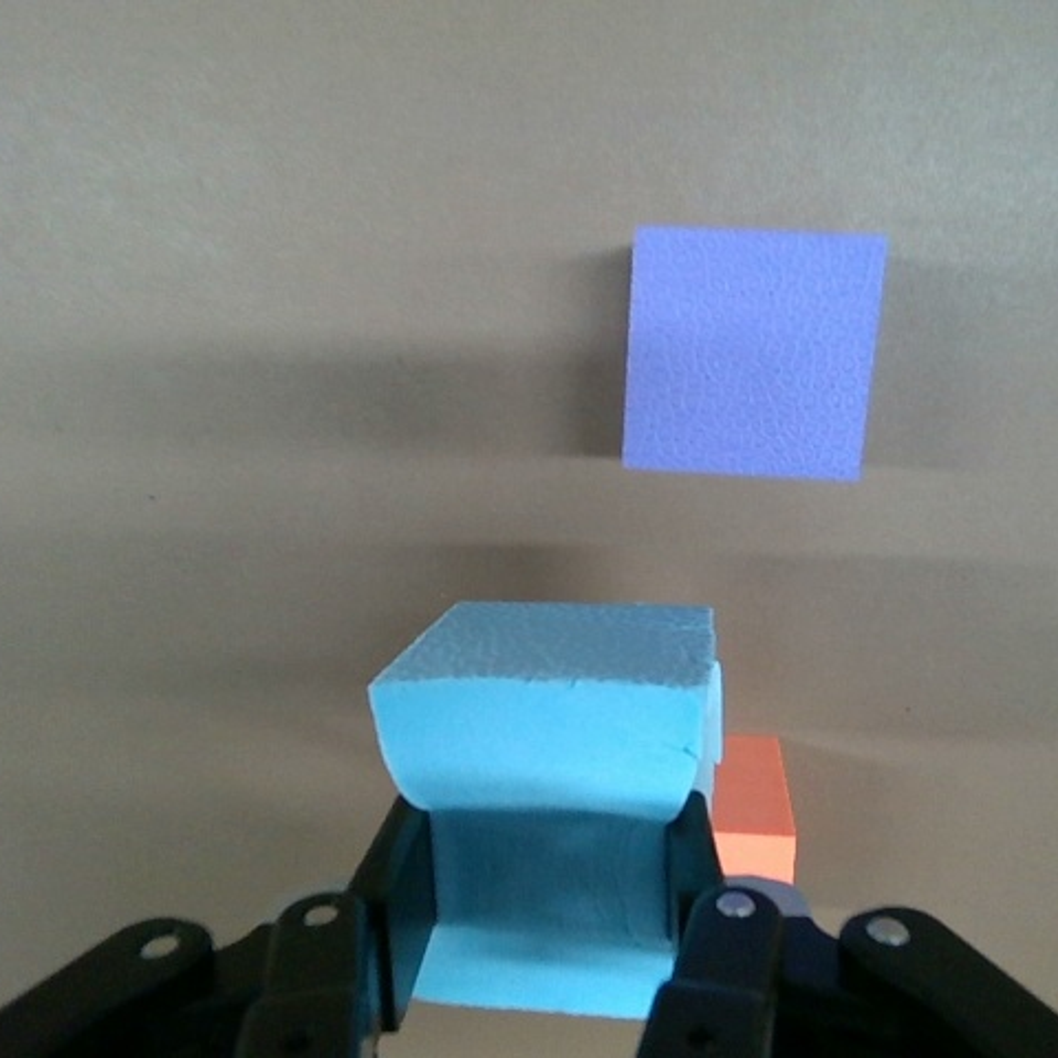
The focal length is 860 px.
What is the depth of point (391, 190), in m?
0.258
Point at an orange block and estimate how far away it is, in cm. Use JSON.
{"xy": [757, 832], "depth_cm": 24.7}
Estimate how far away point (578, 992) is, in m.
0.143
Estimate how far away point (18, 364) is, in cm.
28.2
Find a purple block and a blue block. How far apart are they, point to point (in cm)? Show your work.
Purple block: at (750, 351), depth ≈ 20.5 cm
Blue block: at (549, 728), depth ≈ 13.6 cm
Offset in the image plane ≈ 8.6 cm
Depth offset = 20.5 - 13.6 = 6.9 cm
Distance = √(offset in the image plane² + depth offset²) = √(8.6² + 6.9²) = 11.0 cm
